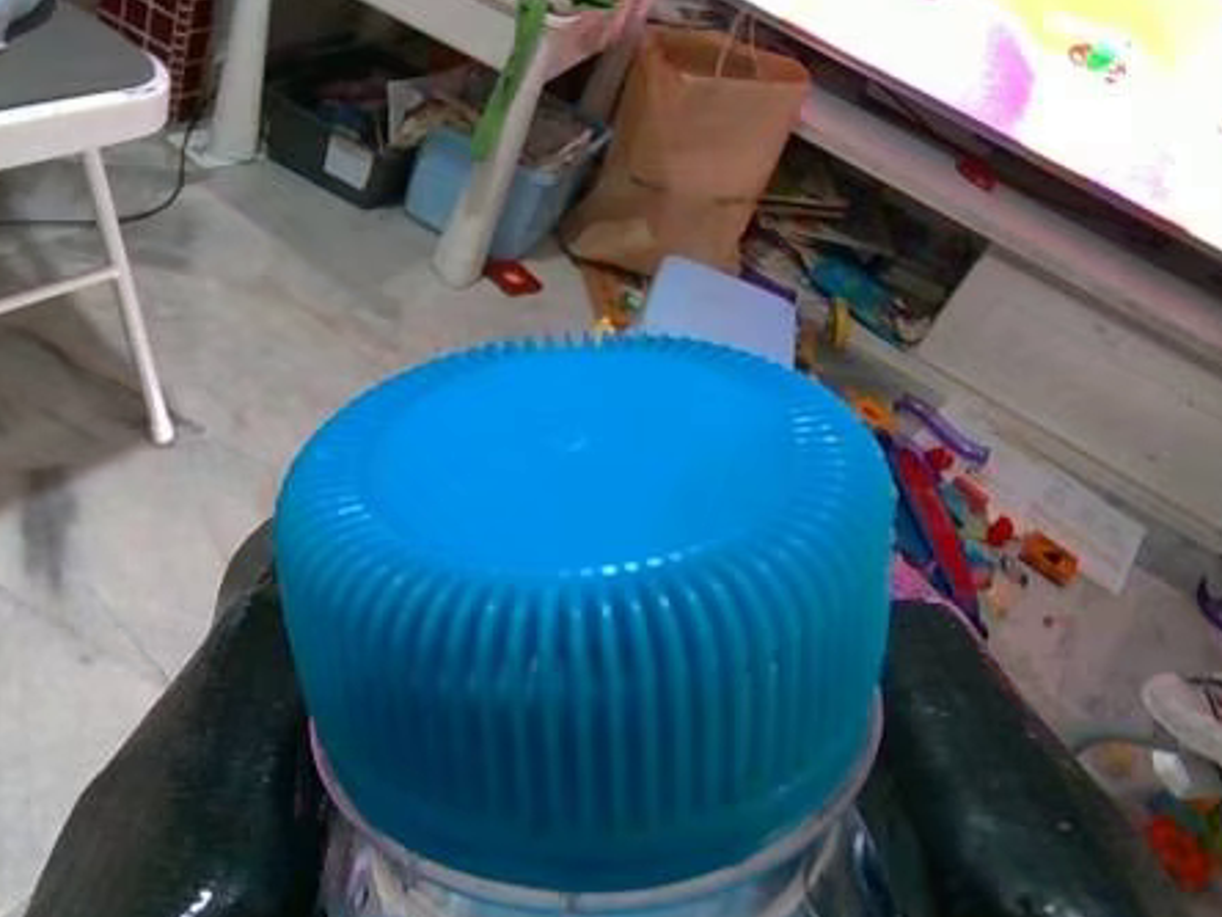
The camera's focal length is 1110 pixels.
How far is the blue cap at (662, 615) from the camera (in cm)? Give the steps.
Actual size: about 3.4 cm
Opposite edges: (287, 615), (887, 615)
Size in pixels = 887 - 287 = 600 px
Distance from the camera = focal length * actual size / size in pixels = 1110 * 3.4 / 600 = 6.3 cm
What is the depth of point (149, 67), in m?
0.94
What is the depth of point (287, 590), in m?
0.06
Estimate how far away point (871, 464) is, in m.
0.07
